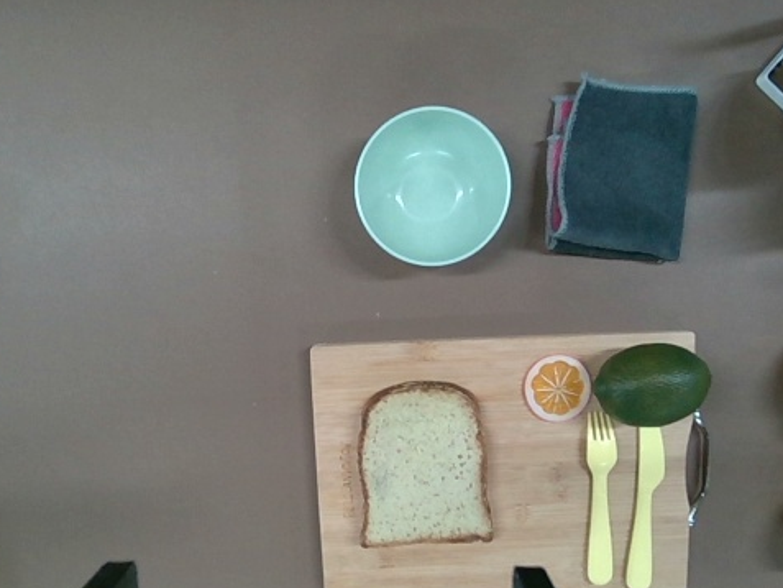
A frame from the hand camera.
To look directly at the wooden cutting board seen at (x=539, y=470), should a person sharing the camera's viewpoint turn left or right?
Right.

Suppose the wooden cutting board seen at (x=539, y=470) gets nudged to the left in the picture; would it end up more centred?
Yes.

